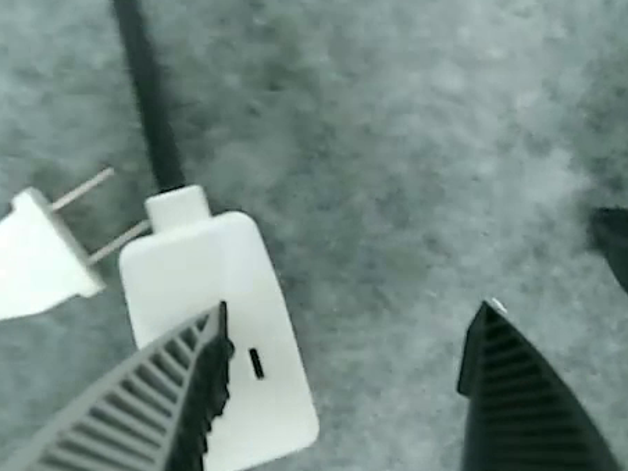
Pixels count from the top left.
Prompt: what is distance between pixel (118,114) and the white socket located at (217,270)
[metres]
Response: 0.038 meters

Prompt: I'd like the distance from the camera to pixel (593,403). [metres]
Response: 0.163 meters

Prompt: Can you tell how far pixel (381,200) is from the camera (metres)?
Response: 0.144 meters

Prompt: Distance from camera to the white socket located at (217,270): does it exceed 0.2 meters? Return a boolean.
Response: False

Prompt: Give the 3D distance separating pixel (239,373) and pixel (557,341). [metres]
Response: 0.082 meters

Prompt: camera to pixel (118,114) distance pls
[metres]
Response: 0.127 meters

